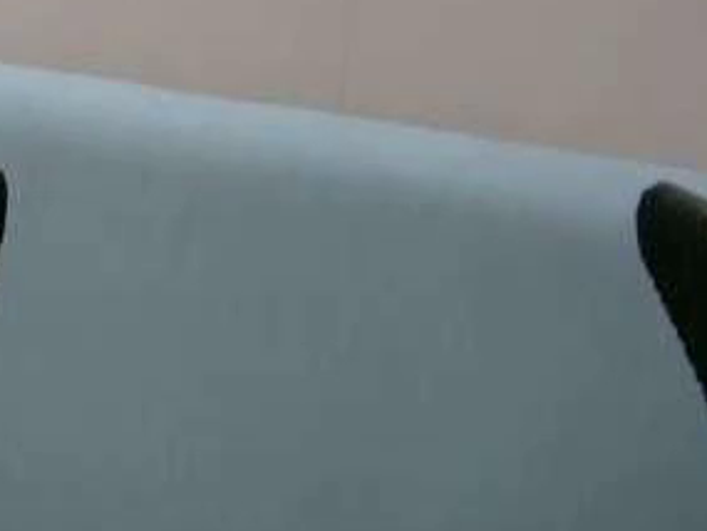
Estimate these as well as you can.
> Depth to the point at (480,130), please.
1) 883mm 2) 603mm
1)
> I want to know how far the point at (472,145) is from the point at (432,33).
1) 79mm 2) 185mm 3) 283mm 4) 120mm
4)
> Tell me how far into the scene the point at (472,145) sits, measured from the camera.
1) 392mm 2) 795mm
2)
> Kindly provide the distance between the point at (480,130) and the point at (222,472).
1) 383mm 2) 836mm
1)
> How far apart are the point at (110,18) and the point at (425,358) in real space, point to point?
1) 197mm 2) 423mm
2)
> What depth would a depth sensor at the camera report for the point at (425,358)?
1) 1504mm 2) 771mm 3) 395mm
2)
